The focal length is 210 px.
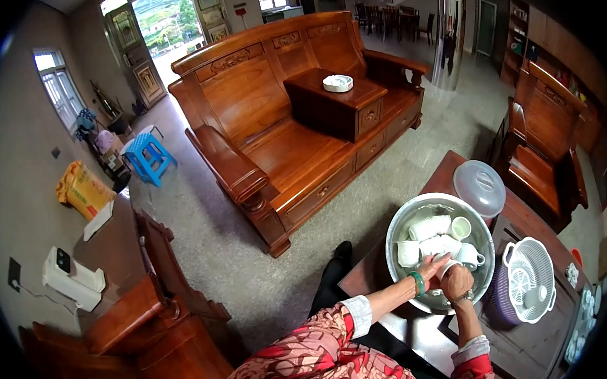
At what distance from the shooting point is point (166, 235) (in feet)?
3.954

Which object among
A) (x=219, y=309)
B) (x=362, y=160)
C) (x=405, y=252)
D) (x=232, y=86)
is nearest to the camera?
(x=405, y=252)

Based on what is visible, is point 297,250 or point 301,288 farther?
point 297,250

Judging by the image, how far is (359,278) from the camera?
526 mm

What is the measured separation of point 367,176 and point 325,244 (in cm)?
56.9

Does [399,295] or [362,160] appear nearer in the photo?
[399,295]

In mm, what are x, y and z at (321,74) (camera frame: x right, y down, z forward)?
(113, -695, 1147)

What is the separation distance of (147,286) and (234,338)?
67.6 centimetres

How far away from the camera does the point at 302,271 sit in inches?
43.56

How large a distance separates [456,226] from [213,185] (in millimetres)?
1650

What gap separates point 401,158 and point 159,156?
7.732 feet

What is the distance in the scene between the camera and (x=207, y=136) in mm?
1126

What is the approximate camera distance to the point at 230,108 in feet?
3.619

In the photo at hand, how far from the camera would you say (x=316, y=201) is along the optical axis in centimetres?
115.5

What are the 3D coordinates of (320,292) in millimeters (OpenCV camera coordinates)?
(54, 315, 589)

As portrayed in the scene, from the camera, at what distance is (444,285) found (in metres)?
0.356

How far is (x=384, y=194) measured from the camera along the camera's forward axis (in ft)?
4.276

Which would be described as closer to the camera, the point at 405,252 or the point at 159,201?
the point at 405,252

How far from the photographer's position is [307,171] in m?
1.039

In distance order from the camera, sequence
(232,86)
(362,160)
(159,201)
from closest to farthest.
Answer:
(232,86) → (362,160) → (159,201)

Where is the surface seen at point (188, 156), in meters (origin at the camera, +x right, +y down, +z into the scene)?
(-1.154, -0.329, 1.891)

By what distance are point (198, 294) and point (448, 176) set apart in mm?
1352

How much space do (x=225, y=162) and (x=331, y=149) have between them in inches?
21.67
